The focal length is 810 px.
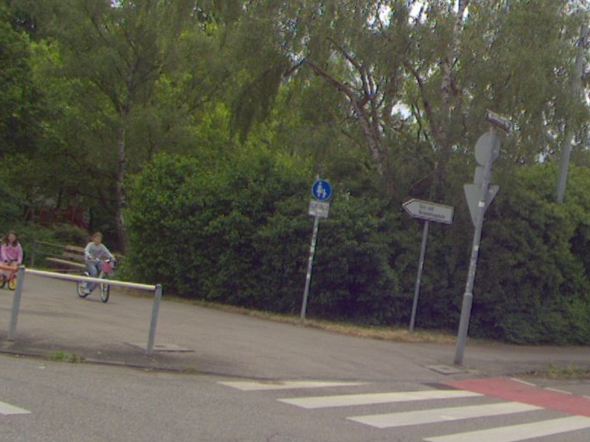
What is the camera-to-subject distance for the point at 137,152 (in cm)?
3157

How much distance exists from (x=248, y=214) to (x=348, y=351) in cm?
698

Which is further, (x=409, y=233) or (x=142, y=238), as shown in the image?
(x=142, y=238)

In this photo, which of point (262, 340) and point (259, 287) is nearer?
point (262, 340)

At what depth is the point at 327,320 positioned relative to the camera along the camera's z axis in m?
18.8

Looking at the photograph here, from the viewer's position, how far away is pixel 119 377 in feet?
30.6

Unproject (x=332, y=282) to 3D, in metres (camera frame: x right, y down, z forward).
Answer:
(0.89, 1.36, 18.47)

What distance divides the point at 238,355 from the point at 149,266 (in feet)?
33.6

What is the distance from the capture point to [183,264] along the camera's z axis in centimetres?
2071

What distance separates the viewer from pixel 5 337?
1065 cm

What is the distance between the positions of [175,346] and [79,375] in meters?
2.60

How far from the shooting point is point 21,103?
3451cm

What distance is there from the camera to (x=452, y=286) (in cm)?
2007

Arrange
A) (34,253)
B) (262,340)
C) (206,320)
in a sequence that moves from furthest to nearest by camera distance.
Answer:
(34,253) → (206,320) → (262,340)

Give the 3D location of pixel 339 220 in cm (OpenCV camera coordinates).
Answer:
(105, -1, 1816)

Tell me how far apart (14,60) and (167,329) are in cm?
2185

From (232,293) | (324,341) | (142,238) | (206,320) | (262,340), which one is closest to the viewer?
(262,340)

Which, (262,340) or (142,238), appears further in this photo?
(142,238)

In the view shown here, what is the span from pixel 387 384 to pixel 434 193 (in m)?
10.0

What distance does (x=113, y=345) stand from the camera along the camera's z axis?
11091 millimetres

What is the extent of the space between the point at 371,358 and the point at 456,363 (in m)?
1.78

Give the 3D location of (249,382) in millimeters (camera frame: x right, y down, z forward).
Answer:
(-541, 1941, 10215)

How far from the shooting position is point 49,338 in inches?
438
